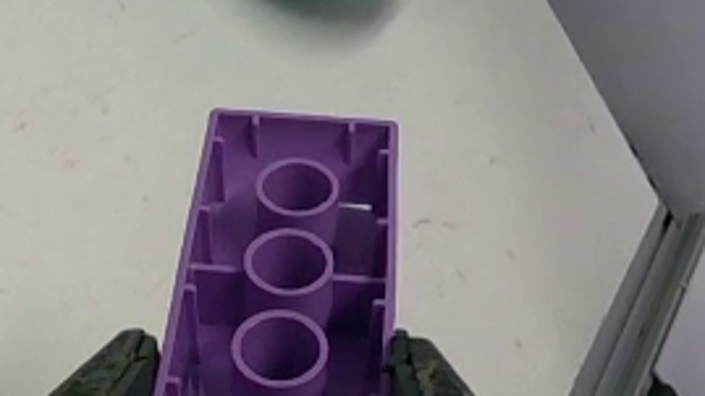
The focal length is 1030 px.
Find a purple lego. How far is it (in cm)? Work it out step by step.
Position in the image: (284, 310)
Edges: (179, 277), (394, 293)
Span in pixels = sqrt((394 - 179)**2 + (293 - 277)**2) = 216 px
Physical span ~ 3.2 cm
Distance from the camera = focal length * physical span / span in pixels = 1030 * 3.2 / 216 = 15.3 cm
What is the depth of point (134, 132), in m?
0.413
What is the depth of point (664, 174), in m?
0.783
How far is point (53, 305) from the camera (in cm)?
36.8
